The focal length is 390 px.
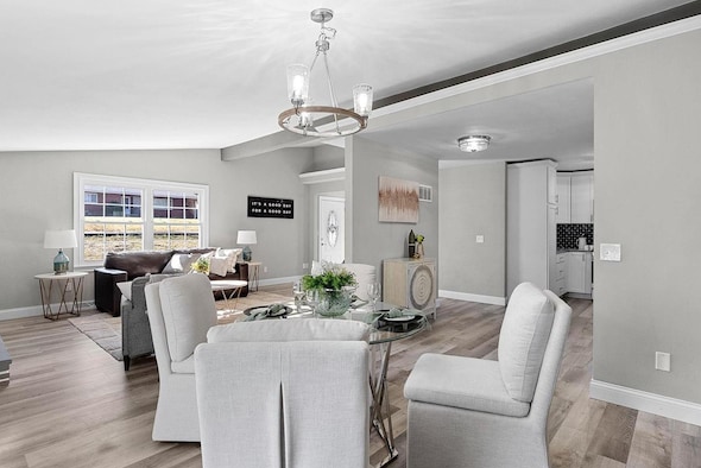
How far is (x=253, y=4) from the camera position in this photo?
7.25ft

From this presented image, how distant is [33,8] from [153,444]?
236cm

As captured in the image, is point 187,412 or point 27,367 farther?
point 27,367

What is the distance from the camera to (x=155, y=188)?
271 inches

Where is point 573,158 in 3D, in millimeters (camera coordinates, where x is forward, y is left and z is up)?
(5947, -3411, 1153)

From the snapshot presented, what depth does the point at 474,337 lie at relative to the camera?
4.37 meters

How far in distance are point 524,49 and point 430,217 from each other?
10.6 ft

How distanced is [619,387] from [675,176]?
57.7 inches

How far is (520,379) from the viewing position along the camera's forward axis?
5.58ft

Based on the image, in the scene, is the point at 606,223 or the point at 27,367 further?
the point at 27,367

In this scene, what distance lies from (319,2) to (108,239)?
19.0ft

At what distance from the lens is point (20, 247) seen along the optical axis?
18.1ft

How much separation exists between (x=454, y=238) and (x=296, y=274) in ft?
12.4

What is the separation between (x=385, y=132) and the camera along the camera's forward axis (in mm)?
4525

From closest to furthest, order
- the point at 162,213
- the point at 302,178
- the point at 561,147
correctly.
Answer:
the point at 561,147
the point at 162,213
the point at 302,178

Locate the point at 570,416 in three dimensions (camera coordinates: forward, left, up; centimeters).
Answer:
(254, -144, -119)

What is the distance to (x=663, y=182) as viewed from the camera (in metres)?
2.49

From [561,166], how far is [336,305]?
598cm

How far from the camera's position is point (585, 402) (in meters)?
2.75

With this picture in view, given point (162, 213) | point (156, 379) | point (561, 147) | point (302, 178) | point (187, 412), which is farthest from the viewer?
point (302, 178)

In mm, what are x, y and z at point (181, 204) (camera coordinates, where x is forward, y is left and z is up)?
(7314, 3103, 533)

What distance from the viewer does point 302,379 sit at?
1.15m

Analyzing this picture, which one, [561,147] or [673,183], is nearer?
[673,183]
